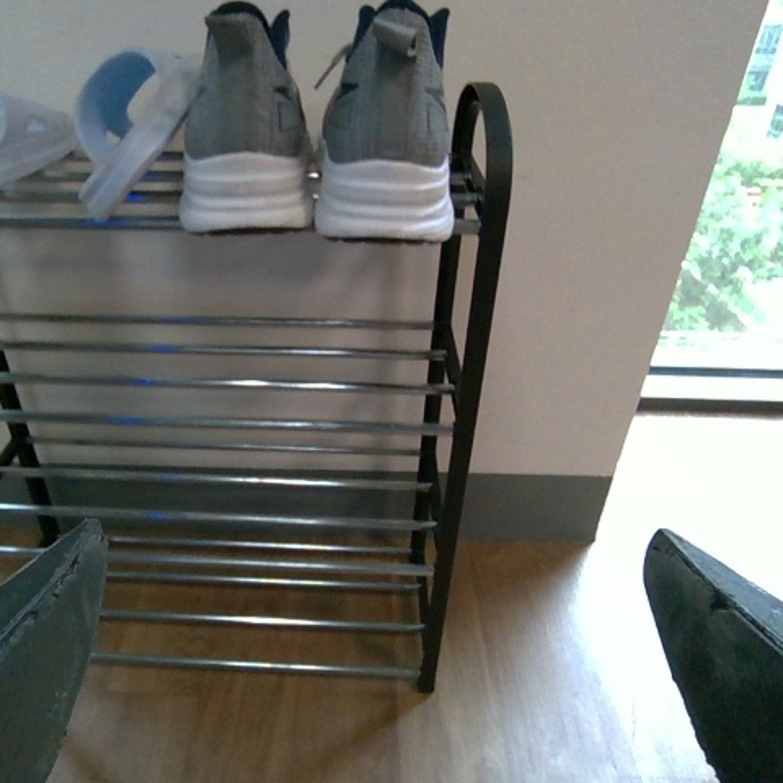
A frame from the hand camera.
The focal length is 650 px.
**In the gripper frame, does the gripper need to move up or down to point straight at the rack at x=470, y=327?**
Down

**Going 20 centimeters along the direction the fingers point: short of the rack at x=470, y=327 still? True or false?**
True

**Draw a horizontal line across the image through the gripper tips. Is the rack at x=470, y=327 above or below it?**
Above

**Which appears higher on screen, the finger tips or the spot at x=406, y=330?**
The spot at x=406, y=330

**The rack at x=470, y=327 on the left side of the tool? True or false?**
False

